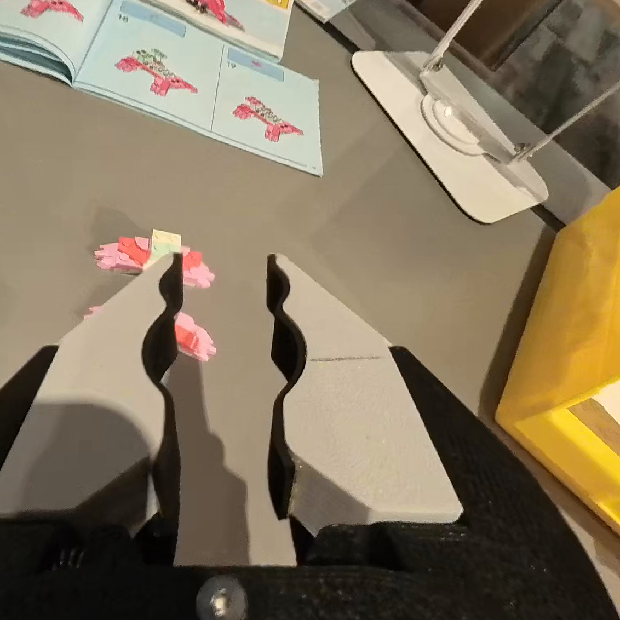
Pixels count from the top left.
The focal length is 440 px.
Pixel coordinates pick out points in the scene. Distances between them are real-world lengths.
Estimate the distance that separates the point at (x=386, y=1) and the point at (x=557, y=245).
Estimated: 0.376 meters.
Measure how far the point at (x=521, y=413) and the point at (x=96, y=378) are from each other.
I get 0.287 meters.
So how far away from us is the point at (x=96, y=378) in this picture?
I'd estimate 0.080 meters.
